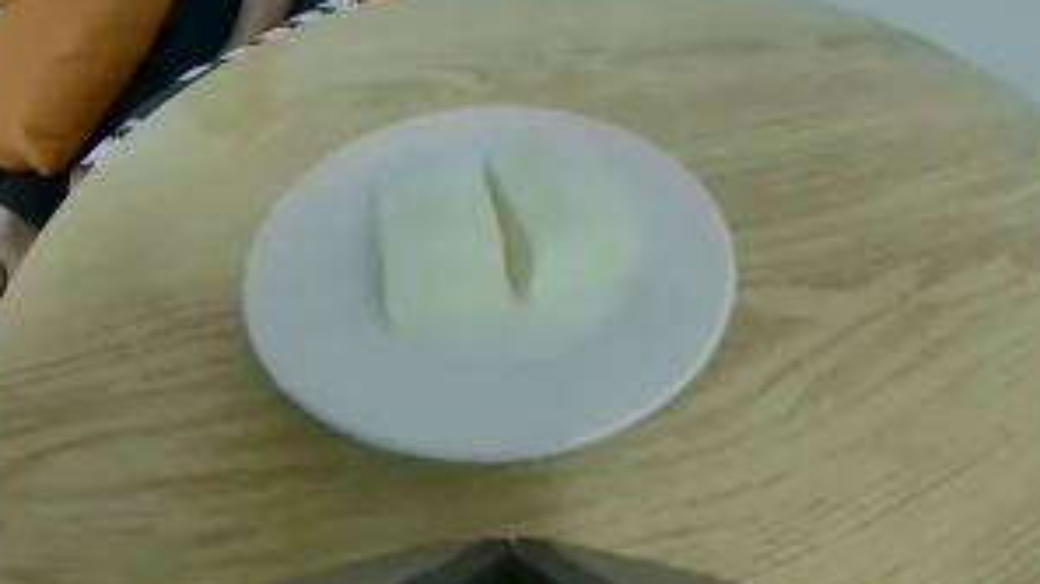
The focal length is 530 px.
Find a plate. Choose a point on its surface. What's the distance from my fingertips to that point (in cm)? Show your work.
Where the fingertips would meet: pixel (492, 535), depth ≈ 10.7 cm
Plate: pixel (516, 386), depth ≈ 13.4 cm
Ahead = object depth − fingertip depth = 13.4 − 10.7 = 2.7 cm
Right of the fingertips ≈ 0.5 cm
Down from the fingertips ≈ -2.7 cm
Distance = √(ahead² + right² + down²) = √(2.7² + 0.5² + (-2.7)²) = 3.9 cm
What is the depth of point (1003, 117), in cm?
24.4
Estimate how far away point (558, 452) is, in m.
0.12
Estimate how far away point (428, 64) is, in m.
0.28
